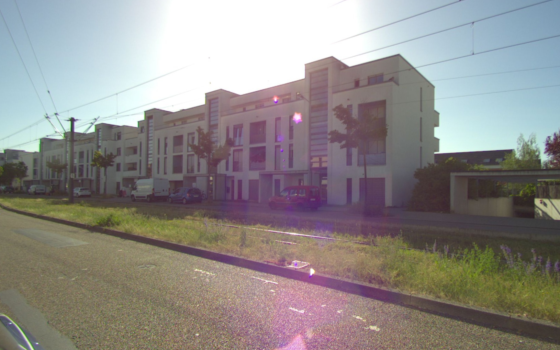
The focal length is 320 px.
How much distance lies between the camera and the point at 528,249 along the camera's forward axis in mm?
7374

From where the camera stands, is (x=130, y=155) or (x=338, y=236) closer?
(x=338, y=236)

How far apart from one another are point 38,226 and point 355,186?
21.7 m

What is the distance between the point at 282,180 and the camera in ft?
107

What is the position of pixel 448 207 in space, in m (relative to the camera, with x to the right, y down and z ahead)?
(11.40, 2.09, 21.64)

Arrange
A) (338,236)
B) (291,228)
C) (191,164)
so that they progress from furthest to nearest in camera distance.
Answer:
(191,164) → (291,228) → (338,236)

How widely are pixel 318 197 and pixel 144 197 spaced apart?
21365mm

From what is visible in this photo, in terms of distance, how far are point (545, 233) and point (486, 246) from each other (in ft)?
15.3

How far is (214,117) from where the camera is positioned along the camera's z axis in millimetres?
40294

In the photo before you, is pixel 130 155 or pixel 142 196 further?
pixel 130 155

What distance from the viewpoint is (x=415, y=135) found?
29.8 metres

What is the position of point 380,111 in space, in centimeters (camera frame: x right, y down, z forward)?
(865, -534, 2779)

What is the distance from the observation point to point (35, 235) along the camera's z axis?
31.6 feet

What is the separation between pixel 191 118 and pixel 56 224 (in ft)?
118

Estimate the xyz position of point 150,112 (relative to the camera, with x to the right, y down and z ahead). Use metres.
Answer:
(-19.95, -9.37, 50.15)

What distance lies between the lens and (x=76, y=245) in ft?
26.2

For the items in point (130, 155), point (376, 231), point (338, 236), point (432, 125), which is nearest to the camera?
point (338, 236)

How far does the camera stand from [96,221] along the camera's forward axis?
11.1 meters

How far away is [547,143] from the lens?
2709 centimetres

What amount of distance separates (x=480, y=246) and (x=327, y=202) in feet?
67.2

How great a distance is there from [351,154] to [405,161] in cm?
463

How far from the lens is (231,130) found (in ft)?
124

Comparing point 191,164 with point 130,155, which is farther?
point 130,155
